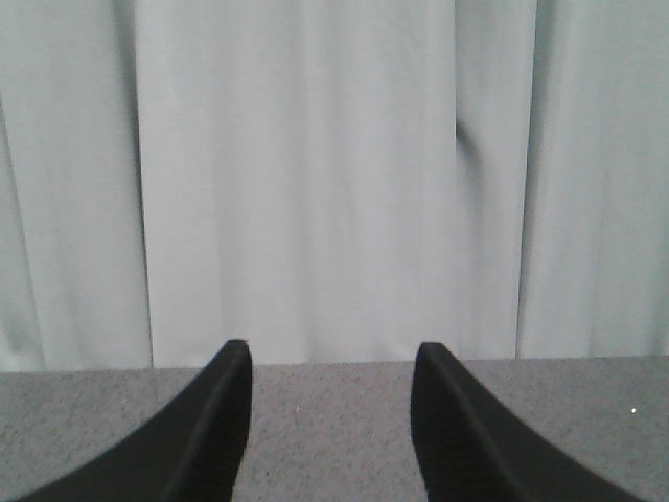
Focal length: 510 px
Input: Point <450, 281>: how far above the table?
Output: Its height is 106 mm.
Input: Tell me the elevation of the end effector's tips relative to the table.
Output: The drop is 270 mm.
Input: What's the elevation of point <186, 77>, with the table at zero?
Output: It's 327 mm up.
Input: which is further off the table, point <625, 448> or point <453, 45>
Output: It's point <453, 45>.
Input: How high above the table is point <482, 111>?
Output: Its height is 296 mm.
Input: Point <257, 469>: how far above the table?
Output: Its height is 0 mm.
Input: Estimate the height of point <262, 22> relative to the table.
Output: Its height is 378 mm.
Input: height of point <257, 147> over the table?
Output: Its height is 257 mm.
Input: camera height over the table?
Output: The camera is at 336 mm.
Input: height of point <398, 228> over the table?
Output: It's 171 mm up.
